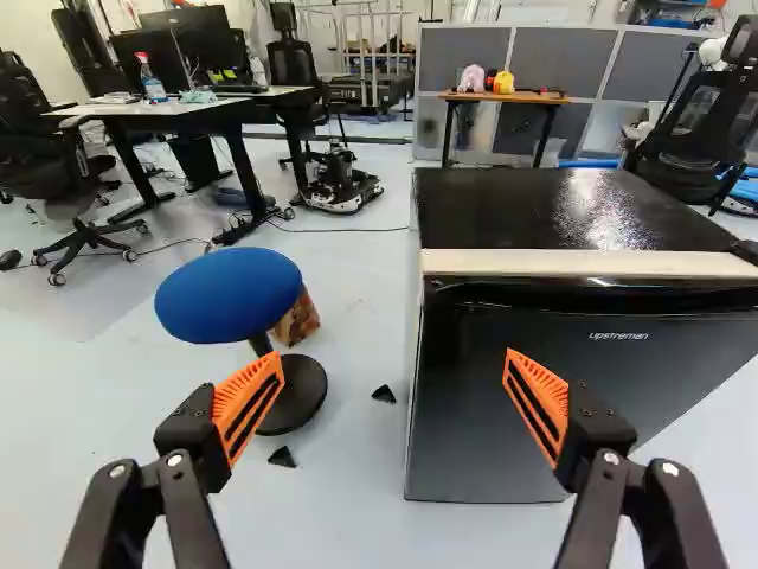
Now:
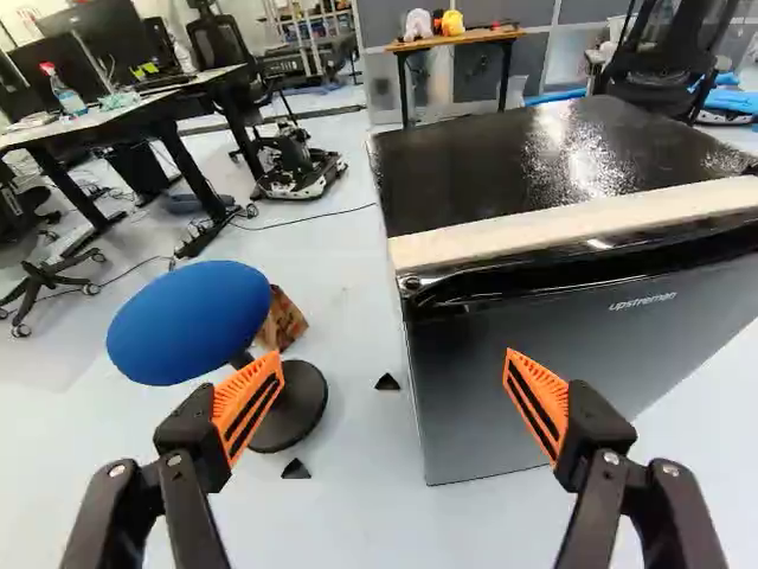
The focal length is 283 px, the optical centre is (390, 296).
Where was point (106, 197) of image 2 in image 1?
[159, 177]
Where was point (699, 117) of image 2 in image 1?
[726, 204]
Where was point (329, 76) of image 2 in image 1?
[383, 109]
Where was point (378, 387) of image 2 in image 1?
[375, 396]
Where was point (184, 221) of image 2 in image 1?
[226, 211]
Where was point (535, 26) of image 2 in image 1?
[580, 97]
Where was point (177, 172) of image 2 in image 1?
[229, 168]
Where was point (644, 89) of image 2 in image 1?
[674, 170]
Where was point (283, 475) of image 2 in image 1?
[270, 460]
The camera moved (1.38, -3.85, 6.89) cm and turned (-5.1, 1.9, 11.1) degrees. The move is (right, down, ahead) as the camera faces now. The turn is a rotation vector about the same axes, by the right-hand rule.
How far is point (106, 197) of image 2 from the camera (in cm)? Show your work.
In image 1: (159, 177)
Lens distortion: too large to triangulate
Depth by eye ≈ 269.3 cm
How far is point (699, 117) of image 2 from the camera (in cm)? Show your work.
In image 1: (726, 204)
Lens distortion: too large to triangulate
Depth by eye ≈ 210.1 cm
